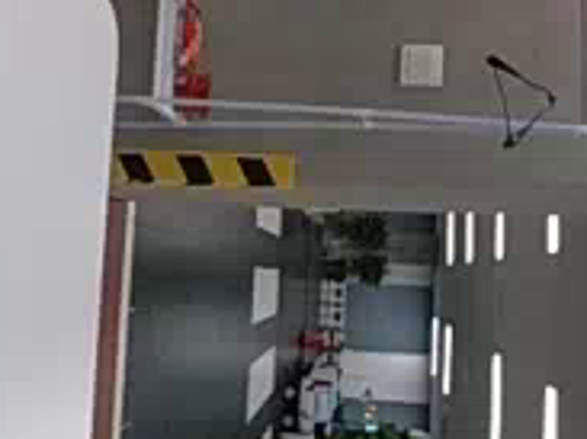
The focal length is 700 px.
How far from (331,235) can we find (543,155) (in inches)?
462.25

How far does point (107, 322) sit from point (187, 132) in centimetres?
109.8

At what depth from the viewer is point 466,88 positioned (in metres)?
2.034

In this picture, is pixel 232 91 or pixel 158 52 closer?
pixel 158 52

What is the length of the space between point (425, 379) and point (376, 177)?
1191.9 cm

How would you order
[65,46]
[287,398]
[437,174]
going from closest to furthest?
[65,46] → [437,174] → [287,398]

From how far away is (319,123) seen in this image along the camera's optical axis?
1980mm

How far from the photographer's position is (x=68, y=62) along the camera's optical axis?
1.561 ft

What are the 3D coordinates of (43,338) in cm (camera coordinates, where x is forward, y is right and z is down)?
(45.8, -16.8, 7.9)

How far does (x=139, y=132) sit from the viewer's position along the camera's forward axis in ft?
6.893

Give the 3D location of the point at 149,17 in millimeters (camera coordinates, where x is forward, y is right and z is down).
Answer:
(2151, -457, -639)

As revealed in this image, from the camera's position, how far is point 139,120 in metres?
2.085

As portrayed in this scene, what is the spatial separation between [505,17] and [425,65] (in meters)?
0.272

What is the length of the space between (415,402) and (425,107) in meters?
11.988

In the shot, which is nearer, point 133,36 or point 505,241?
point 133,36

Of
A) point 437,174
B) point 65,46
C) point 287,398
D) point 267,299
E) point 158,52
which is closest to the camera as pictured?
point 65,46

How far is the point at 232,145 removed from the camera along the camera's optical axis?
6.834ft

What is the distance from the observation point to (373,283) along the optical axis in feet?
44.611

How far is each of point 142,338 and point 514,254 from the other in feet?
17.334

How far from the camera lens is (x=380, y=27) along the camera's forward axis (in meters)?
2.080

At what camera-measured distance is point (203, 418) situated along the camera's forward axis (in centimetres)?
469.1

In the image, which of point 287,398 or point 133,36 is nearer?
point 133,36

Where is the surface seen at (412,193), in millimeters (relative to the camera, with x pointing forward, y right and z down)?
(2220, 370, -83)
